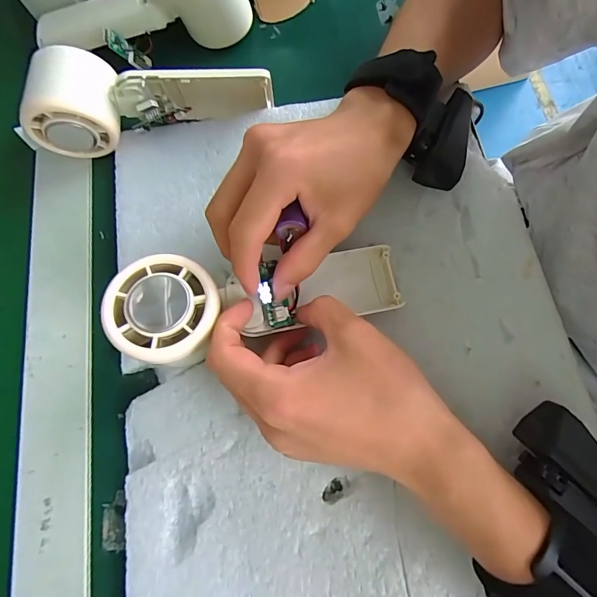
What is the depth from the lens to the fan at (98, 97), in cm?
27.5
